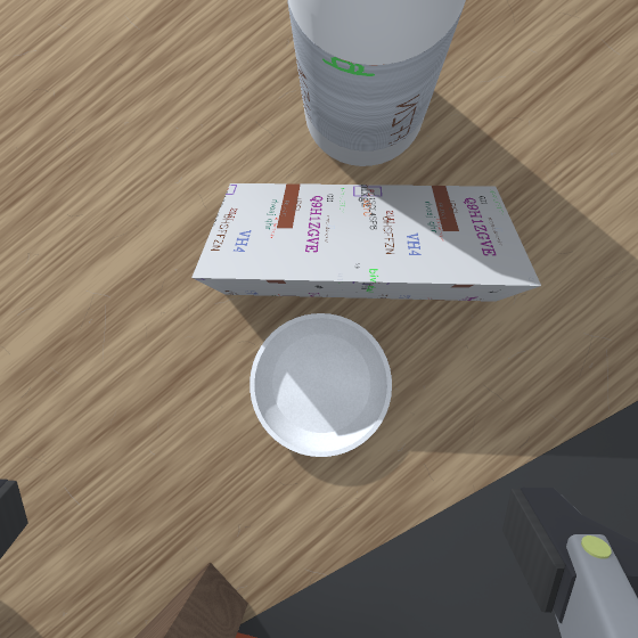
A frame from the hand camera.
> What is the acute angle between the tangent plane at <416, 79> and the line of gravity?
0 degrees
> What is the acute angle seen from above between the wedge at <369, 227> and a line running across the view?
2 degrees
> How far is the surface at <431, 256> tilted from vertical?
49 degrees
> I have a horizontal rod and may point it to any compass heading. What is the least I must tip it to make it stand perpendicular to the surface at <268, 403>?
47 degrees
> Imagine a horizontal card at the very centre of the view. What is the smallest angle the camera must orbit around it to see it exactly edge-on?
85 degrees
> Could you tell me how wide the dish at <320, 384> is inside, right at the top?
0.053 m
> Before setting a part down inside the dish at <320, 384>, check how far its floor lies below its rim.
0.007 m
